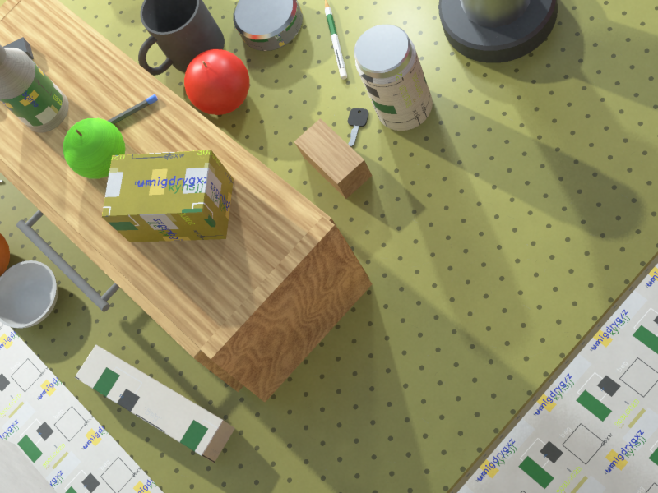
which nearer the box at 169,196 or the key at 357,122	box
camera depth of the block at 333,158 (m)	1.22
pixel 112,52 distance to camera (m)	1.20
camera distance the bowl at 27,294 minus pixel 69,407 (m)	-0.89
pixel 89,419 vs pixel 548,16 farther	pixel 89,419
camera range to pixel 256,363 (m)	1.10
